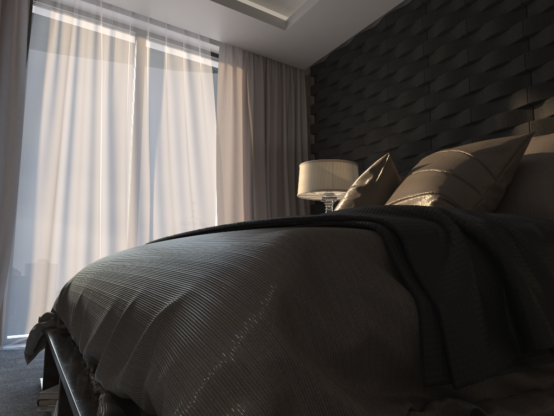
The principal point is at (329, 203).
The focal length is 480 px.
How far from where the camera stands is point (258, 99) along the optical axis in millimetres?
4468

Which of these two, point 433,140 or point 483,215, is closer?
point 483,215

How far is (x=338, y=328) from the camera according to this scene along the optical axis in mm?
601

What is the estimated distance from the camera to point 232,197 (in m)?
4.18

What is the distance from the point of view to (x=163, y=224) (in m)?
3.78

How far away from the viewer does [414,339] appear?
0.66m

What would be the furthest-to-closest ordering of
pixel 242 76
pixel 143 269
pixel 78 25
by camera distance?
pixel 242 76
pixel 78 25
pixel 143 269

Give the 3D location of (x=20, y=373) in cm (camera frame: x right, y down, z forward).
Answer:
(-151, 83, 232)

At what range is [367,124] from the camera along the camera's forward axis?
13.0 ft

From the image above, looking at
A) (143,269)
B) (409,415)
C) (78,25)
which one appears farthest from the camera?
(78,25)

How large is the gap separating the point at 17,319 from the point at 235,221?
67.2 inches

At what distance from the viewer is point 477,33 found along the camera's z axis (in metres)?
3.03

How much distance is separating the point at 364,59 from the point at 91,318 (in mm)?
3394

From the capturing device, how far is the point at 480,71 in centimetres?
300

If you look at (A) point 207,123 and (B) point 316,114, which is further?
(B) point 316,114

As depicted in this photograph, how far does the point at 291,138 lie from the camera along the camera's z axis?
468 centimetres

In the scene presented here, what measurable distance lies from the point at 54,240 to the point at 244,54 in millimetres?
2291

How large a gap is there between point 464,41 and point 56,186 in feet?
9.67

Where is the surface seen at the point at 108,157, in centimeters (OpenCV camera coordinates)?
(-166, -35, 358)

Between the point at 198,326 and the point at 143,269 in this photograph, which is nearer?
the point at 198,326

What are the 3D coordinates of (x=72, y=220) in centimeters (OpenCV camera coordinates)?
(-179, 12, 332)

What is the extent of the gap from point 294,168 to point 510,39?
2.39 meters

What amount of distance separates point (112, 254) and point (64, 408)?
1.73 feet
